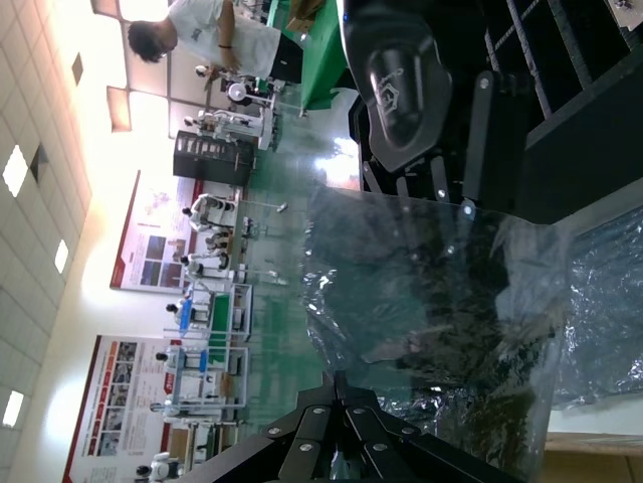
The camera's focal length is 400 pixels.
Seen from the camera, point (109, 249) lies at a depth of 6.93 metres.
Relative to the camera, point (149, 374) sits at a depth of 6.33 metres.
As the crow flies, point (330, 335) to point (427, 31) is 0.15 metres.
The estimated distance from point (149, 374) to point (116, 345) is 0.73 metres.
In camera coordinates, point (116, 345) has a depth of 6.40 metres.
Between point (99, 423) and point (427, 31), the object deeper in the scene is point (99, 423).
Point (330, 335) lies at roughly 0.17 metres from the camera.
